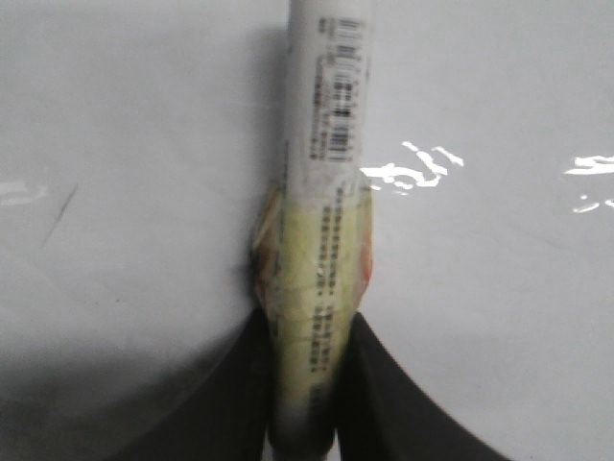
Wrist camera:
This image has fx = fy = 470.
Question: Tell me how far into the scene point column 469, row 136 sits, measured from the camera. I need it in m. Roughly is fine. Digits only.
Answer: 0.12

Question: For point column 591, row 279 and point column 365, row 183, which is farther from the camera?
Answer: point column 591, row 279

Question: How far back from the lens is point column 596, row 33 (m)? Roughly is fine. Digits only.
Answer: 0.12

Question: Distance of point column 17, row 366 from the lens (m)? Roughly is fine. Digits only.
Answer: 0.12

